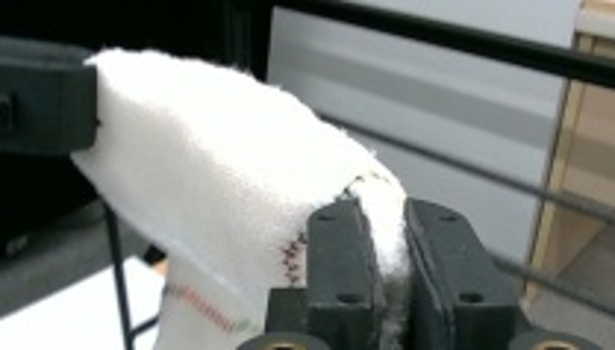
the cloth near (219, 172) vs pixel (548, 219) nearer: The cloth near (219, 172).
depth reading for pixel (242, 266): 140 mm.
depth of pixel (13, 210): 1695 mm.
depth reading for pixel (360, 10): 1249 mm.
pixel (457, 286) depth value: 81 mm.
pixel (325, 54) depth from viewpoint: 1753 mm.
